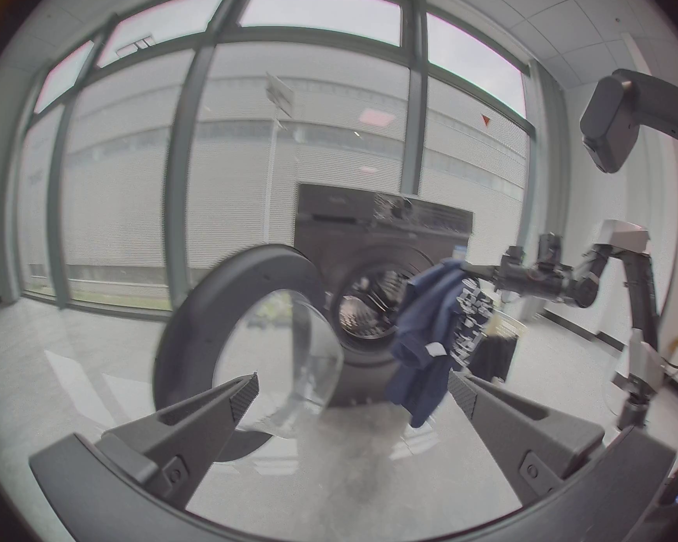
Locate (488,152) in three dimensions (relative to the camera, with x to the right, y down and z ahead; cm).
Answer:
(127.6, -103.5, 131.8)

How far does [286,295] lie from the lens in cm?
37.4

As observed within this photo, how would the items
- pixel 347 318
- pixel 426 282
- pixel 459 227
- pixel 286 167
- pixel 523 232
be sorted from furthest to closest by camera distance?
pixel 523 232 → pixel 286 167 → pixel 347 318 → pixel 459 227 → pixel 426 282

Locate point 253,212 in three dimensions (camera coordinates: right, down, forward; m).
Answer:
(-0.522, -0.356, 1.163)

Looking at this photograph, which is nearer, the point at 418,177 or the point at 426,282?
the point at 426,282

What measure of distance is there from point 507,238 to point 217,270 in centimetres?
227.2

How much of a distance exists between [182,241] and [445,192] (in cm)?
183.6

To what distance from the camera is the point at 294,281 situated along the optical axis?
0.387 m

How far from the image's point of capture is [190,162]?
3.290 ft

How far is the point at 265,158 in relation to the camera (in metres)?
1.096

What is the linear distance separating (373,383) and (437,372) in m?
0.368

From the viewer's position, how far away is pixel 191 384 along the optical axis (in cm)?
20.1

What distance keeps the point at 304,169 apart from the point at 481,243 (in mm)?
1560

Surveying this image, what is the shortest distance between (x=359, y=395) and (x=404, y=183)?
1.235 m

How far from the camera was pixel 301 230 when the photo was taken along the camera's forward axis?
525 millimetres

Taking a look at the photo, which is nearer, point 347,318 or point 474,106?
point 347,318

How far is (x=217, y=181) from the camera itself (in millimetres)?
1072

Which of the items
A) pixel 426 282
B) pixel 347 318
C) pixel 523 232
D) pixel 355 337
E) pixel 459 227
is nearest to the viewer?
pixel 426 282

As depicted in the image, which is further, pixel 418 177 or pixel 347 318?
pixel 418 177

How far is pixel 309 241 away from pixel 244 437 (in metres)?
0.468

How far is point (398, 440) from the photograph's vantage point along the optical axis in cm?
58.6

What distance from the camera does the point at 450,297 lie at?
37.5cm

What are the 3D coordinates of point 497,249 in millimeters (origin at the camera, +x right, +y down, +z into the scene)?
(1505, -206, 1596)
